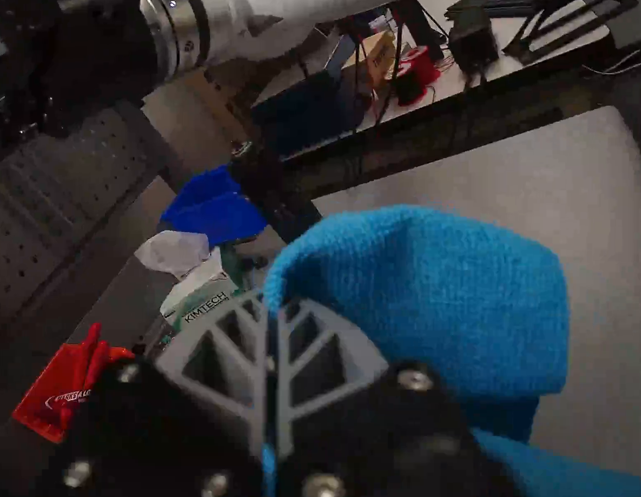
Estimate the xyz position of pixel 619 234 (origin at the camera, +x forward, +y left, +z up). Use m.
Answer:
(0.362, -0.276, 0.007)

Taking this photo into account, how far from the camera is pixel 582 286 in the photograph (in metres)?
0.353

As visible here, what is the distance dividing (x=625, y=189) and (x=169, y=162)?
2.128 feet

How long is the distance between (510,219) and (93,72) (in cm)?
42.6

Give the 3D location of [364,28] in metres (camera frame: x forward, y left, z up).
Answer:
(0.979, -0.125, 0.562)

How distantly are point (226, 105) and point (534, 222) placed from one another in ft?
2.444

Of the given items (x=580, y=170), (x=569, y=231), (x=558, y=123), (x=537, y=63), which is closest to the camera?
(x=569, y=231)

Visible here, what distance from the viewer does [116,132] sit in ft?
1.959

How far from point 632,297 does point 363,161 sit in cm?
54.4

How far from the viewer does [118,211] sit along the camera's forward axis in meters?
0.582

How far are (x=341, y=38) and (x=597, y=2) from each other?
20.19 inches

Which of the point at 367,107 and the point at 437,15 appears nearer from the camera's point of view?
the point at 367,107

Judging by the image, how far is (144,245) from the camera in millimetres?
571

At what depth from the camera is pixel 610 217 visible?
14.94 inches

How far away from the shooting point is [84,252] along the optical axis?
0.527 m

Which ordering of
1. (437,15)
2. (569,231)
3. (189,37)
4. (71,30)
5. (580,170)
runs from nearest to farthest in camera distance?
(71,30), (189,37), (569,231), (580,170), (437,15)

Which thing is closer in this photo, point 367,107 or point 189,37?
point 189,37

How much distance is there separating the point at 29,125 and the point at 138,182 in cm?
42.8

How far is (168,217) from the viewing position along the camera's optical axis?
0.599 metres

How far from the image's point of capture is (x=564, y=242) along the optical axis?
392mm

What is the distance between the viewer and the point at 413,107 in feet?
2.455

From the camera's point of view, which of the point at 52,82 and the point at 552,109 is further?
the point at 552,109

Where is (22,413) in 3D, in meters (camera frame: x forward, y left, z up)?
(0.398, 0.322, -0.192)
